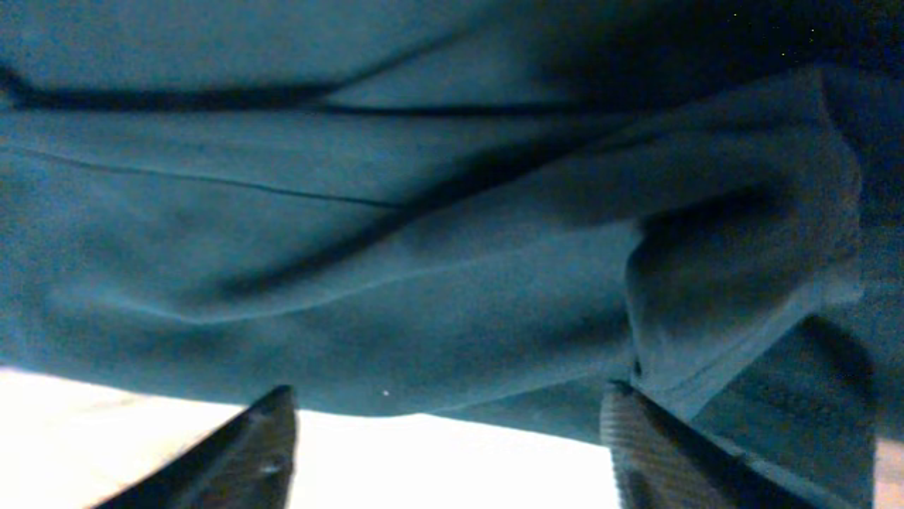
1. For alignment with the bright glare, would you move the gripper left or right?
left
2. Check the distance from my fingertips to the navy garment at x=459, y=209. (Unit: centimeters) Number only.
7
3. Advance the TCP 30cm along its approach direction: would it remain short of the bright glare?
No
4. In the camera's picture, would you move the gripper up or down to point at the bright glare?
down
